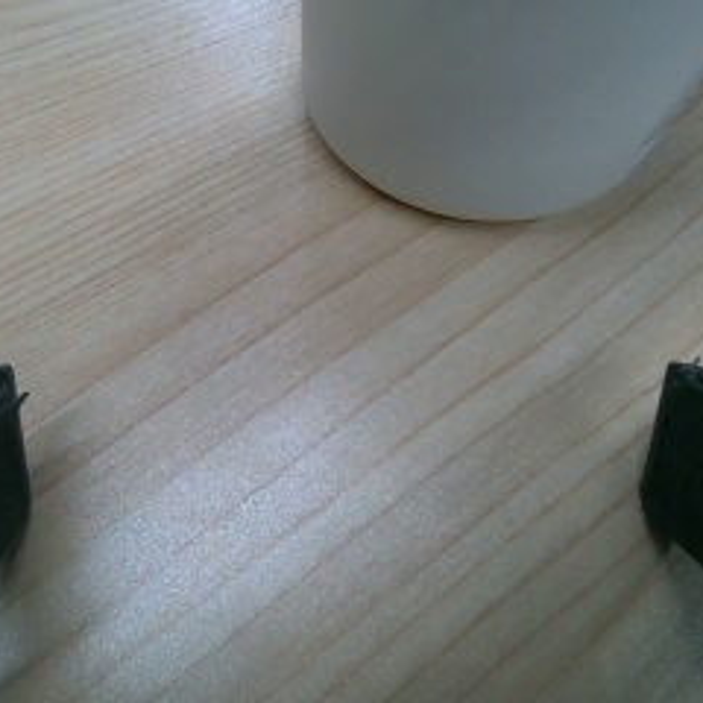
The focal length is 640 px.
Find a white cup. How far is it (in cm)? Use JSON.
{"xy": [493, 106], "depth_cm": 9.8}
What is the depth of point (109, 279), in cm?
12.1
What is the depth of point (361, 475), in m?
0.107
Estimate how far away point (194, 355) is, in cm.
11.5
